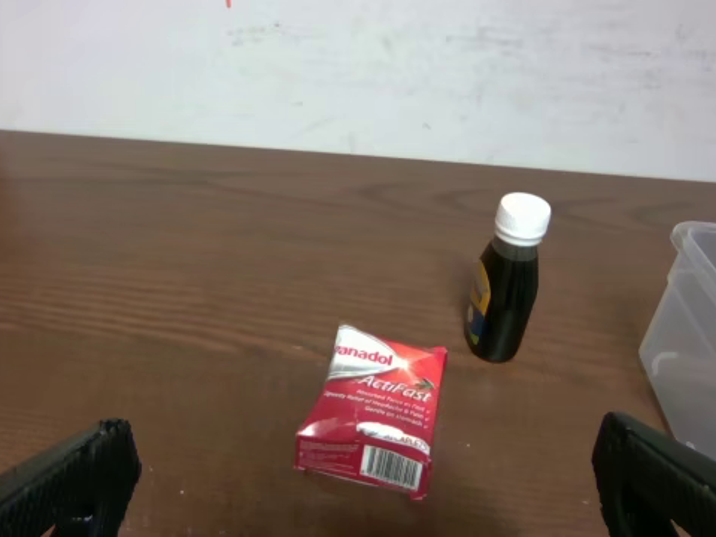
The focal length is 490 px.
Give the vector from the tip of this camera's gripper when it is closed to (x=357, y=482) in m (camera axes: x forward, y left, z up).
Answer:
(0.162, -0.001, -0.080)

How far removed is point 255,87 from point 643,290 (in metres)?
0.44

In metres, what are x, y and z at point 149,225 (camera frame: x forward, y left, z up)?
(0.454, 0.196, 0.040)

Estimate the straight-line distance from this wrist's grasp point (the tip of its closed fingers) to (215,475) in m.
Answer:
0.19

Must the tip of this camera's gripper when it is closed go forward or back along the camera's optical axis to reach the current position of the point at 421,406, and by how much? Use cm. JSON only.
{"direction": "forward", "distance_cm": 15.5}

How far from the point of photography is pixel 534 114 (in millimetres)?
541

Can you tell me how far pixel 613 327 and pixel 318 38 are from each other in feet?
1.31

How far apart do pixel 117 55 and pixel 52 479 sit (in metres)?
0.59

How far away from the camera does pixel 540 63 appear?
50.8cm

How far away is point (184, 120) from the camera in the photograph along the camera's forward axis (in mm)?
583

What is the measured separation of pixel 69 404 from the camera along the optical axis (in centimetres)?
28.9

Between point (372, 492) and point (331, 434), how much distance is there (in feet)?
0.13

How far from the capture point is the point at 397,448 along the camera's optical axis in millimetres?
238

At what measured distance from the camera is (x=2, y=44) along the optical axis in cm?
55.0

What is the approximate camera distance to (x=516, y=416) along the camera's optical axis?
0.30m

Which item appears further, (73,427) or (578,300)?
(578,300)

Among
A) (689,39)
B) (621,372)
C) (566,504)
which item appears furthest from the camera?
(689,39)

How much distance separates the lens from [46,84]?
1.889 feet

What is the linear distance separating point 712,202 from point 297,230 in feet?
1.50

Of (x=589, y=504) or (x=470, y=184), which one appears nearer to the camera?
(x=589, y=504)

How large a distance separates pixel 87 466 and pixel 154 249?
37.2cm

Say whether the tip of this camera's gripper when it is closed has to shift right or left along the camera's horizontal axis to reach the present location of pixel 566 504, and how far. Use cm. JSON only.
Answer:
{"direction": "right", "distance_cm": 11.0}

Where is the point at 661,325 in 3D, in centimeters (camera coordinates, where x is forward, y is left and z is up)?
(31.1, -19.5, -3.7)

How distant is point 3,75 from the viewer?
0.57 m

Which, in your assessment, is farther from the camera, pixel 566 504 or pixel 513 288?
pixel 513 288

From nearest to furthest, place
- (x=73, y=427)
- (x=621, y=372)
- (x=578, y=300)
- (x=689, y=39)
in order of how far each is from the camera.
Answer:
(x=73, y=427) < (x=621, y=372) < (x=578, y=300) < (x=689, y=39)

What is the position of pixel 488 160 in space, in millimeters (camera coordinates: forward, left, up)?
(578, -155, 129)
